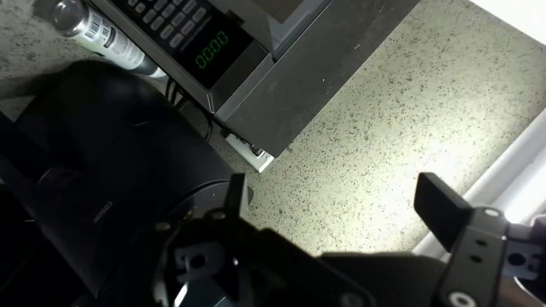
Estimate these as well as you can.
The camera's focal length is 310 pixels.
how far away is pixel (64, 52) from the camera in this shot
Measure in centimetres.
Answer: About 45.4 centimetres from the camera.
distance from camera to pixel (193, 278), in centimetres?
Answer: Depth: 11.5 centimetres.
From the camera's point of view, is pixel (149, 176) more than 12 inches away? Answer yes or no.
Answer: Yes.
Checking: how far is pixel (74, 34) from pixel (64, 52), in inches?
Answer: Roughly 2.8 inches.
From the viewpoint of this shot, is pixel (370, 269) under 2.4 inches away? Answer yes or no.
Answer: No.
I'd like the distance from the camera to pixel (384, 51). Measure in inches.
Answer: 26.1 inches, roughly.
